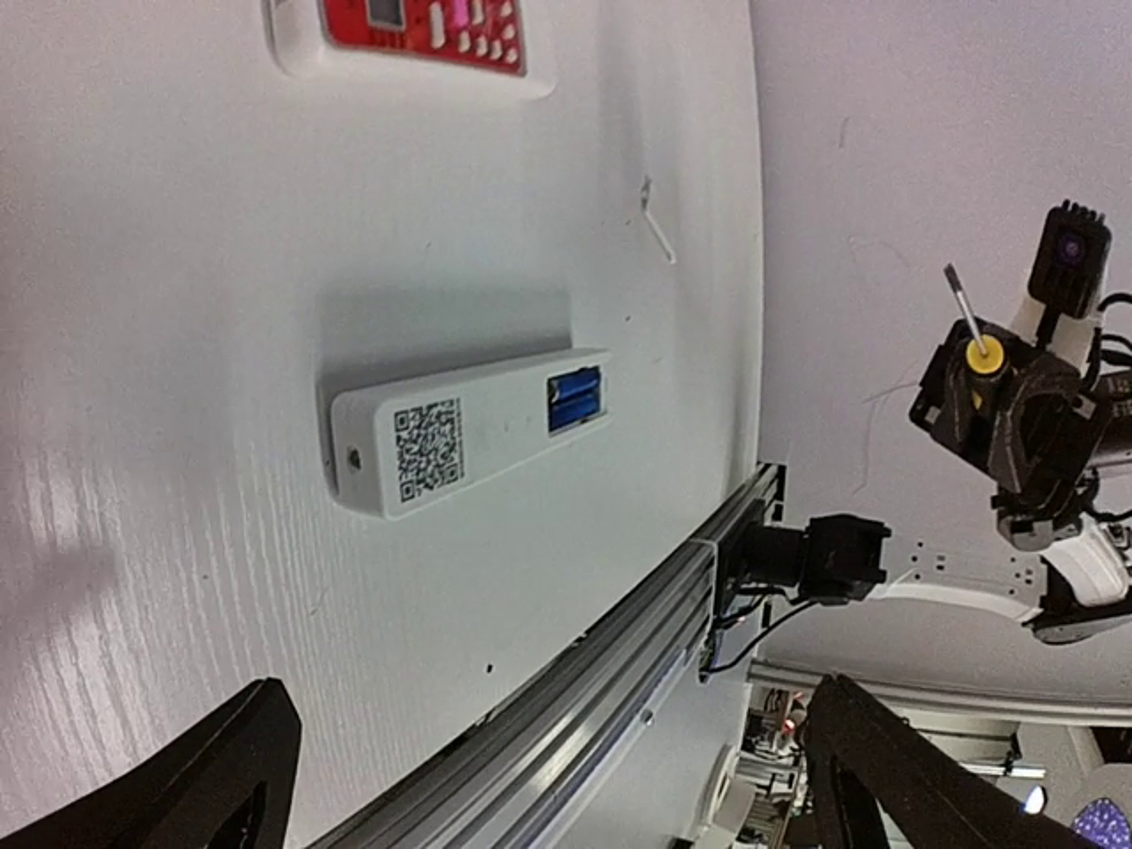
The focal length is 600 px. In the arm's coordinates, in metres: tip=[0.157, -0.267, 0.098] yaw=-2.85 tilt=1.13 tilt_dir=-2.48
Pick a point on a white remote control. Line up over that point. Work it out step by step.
White remote control: at (510, 413)
Going straight down, the gripper lands at: (229, 602)
Error right in the picture ≈ 0.099 m
Error up in the picture ≈ 0.041 m
Picture right, in the arm's axes = (cos(yaw), sin(yaw)) = (cos(-2.85), sin(-2.85)) = (-0.958, -0.287)
Picture up, in the arm's axes = (-sin(yaw), cos(yaw)) = (0.287, -0.958)
Move = error right × picture right + error up × picture up = 0.099 × (-0.958, -0.287) + 0.041 × (0.287, -0.958) = (-0.083, -0.068) m
Goal = tip + move = (0.157, -0.267) + (-0.083, -0.068) = (0.074, -0.335) m
Length of the move = √((-0.083)² + (-0.068)²) = 0.107 m
Lined up before the move (within 0.02 m)? 0.107 ≥ 0.02, so no
